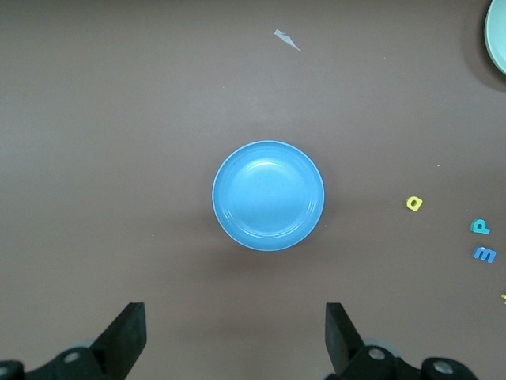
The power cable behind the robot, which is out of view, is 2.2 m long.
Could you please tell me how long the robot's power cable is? It is 2.2 m long.
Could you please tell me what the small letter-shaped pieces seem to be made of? They seem to be made of plastic, though foam is also possible.
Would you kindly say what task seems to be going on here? The gripper may be about to pick up or move something on the surface, but nothing is being held, so the exact task isn't clear.
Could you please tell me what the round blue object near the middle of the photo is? It appears to be a blue plate or shallow dish.
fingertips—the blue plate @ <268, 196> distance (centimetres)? 40.4
